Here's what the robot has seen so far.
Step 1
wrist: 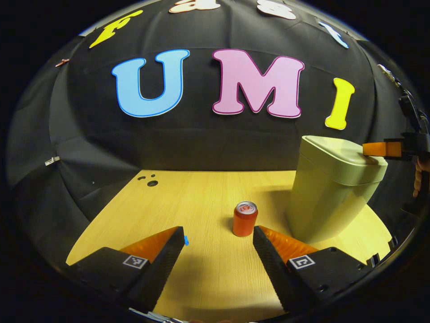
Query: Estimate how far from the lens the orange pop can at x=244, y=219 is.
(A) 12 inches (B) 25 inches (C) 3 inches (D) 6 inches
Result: A
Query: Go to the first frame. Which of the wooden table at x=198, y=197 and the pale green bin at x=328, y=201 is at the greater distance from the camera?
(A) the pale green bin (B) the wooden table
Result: B
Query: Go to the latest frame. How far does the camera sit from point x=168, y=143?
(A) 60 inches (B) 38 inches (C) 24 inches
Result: C
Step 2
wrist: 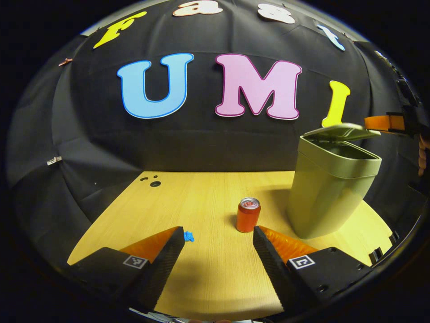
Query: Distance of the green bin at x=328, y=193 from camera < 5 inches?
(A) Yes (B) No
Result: B
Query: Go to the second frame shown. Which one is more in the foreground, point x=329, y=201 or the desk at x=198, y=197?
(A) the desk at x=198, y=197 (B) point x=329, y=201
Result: B
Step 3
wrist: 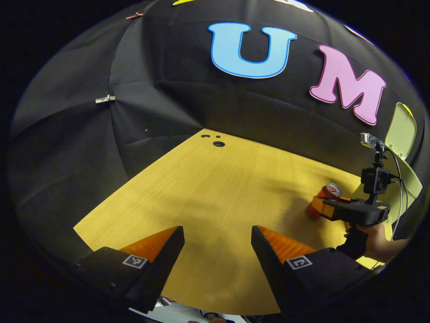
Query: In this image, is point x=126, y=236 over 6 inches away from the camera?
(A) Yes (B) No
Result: A
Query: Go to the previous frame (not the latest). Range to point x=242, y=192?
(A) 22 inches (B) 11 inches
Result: A
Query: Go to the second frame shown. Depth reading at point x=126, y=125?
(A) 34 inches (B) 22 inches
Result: B
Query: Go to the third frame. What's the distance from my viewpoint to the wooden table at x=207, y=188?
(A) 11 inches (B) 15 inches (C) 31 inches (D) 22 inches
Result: B
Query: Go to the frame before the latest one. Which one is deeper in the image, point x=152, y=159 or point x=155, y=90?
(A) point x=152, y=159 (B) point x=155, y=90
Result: A
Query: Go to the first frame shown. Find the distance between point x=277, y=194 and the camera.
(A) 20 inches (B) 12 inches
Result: A
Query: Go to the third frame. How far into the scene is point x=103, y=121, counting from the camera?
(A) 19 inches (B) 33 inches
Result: A
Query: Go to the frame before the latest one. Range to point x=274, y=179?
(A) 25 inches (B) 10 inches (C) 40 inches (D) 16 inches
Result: A
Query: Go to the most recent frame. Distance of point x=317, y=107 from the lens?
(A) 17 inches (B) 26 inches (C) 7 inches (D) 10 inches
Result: A
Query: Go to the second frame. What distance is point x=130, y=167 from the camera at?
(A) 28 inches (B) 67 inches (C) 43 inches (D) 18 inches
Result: A
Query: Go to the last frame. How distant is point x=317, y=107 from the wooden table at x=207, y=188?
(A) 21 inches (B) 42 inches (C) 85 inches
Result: A
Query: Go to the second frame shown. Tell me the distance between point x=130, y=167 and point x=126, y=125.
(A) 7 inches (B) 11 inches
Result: B
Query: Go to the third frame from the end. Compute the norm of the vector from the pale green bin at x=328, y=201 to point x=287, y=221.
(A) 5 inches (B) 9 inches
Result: B
